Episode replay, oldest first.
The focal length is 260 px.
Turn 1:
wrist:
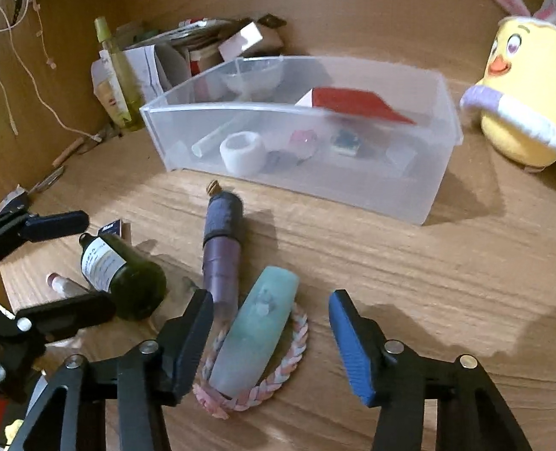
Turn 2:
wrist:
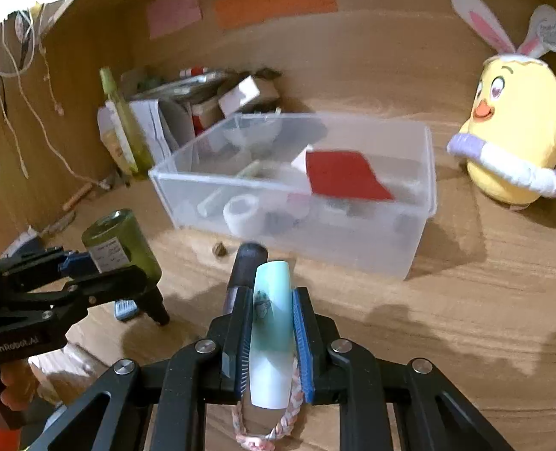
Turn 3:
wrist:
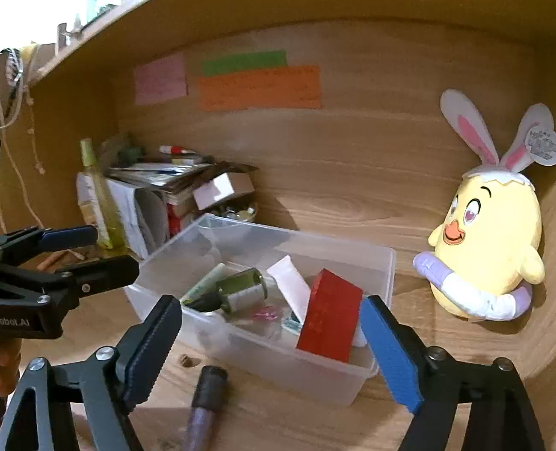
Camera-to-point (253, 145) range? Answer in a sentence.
It's roughly 41.5 cm from the lens.
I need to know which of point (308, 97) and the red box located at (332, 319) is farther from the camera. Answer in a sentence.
I think point (308, 97).
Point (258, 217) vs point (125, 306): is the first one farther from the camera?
Yes
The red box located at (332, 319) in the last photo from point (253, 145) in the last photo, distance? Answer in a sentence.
They're about 29.6 cm apart.
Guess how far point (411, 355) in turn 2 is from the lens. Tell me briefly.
Roughly 14.5 cm.
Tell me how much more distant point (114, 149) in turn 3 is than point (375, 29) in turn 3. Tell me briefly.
By about 19.0 cm.
